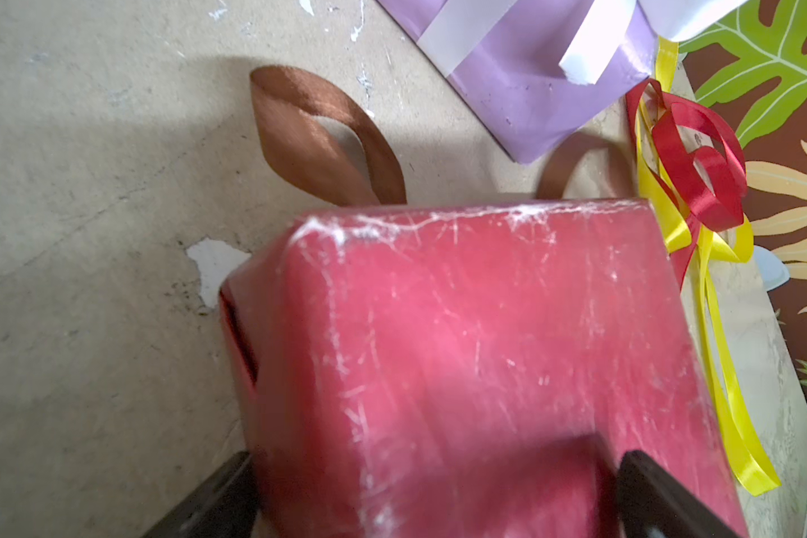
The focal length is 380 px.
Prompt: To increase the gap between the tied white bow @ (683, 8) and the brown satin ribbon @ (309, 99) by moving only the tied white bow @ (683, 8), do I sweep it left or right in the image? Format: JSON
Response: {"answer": "right"}

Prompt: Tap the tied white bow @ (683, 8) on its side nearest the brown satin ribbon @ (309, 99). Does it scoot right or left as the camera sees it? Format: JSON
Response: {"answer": "right"}

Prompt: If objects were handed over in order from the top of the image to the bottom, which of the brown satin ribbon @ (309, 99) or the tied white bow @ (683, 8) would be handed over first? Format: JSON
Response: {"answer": "the tied white bow"}

